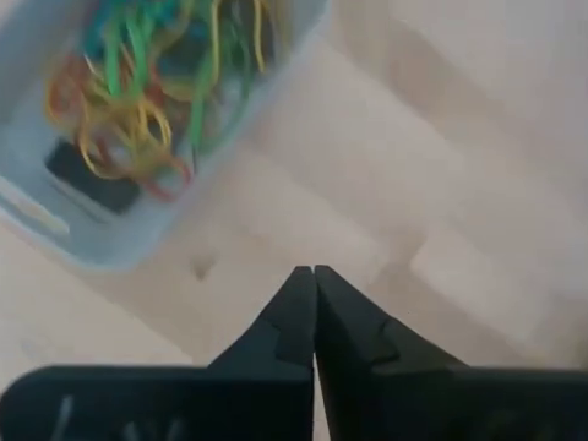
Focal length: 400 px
farther from camera (pixel 511,347 vs pixel 154,60) ... Pixel 511,347
depth to pixel 292,37 ... 11 inches
straight-line distance pixel 475,190 to pixel 442,289 ... 3 inches
pixel 240,218 camera depth ... 11 inches
